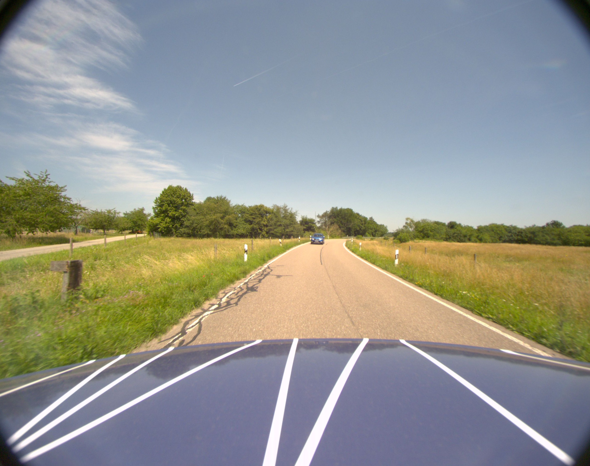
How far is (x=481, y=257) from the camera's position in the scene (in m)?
21.9

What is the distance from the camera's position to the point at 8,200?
18.6 m

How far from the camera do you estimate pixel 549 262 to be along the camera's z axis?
63.1 ft

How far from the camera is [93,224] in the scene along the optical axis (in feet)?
142

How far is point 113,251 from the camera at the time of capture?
1939 centimetres

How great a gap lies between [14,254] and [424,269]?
2754cm

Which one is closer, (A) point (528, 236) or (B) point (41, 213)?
(B) point (41, 213)

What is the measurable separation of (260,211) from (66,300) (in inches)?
2154

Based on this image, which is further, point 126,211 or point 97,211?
point 126,211

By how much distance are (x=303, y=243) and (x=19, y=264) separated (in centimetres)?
2358

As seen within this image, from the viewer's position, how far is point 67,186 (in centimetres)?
2400

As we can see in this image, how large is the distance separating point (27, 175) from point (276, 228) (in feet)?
137

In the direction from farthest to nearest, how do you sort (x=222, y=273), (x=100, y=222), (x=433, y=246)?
1. (x=100, y=222)
2. (x=433, y=246)
3. (x=222, y=273)

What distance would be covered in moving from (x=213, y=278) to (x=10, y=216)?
27350mm

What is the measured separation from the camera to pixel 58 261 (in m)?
12.3

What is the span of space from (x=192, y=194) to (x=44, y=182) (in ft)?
90.1

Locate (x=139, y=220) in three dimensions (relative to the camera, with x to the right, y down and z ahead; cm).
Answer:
(-5063, -483, 6685)

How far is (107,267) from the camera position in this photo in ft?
38.2

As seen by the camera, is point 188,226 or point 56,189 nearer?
point 56,189

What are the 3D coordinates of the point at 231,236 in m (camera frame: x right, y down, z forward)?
(-16.39, 0.28, 52.33)

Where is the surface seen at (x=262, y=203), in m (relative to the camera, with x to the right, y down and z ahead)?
(-9.56, -9.09, 58.76)

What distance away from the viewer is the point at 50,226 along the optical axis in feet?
70.1

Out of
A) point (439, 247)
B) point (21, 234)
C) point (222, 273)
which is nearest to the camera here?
point (222, 273)
